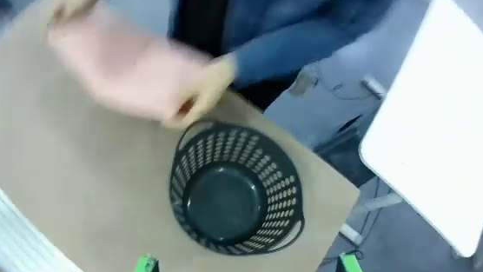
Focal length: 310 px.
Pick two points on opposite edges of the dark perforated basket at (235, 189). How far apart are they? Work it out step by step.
Real span ≈ 25.3 cm
Edge pixels: (170, 177), (301, 203)
Apparent span = √((301 - 170)² + (203 - 177)²) = 134 px
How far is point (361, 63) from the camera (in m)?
2.04
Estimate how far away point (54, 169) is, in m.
0.70
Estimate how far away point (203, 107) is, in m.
0.57
